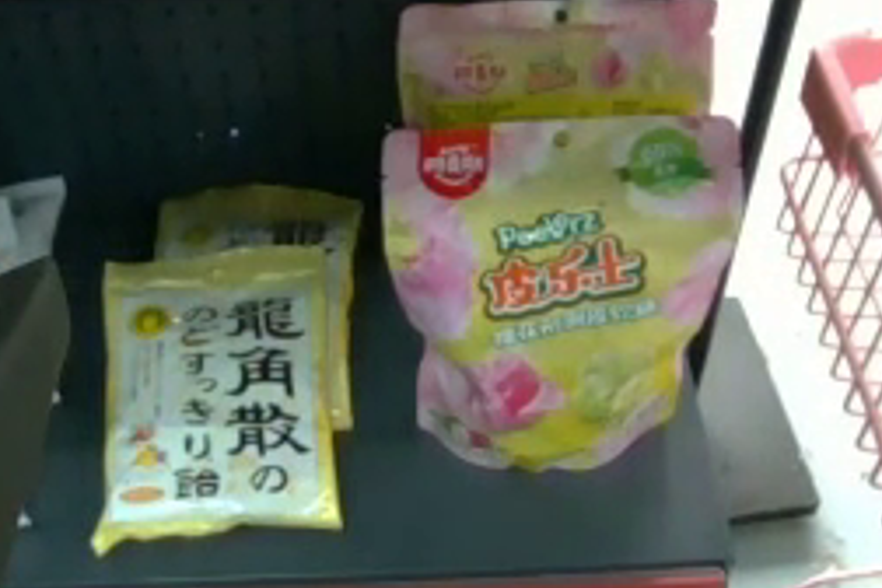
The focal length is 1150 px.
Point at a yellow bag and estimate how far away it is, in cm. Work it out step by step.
Location: (218, 449)
Edge pixels: (107, 406), (324, 392)
Size in pixels = √((324 - 107)² + (406 - 392)²) = 217 px
True size ≈ 12.1 cm
Distance = focal length · true size / size in pixels = 1150 · 12.1 / 217 = 64.1 cm
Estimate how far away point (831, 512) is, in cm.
123.2
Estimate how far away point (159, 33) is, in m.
0.680
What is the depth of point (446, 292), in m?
0.557
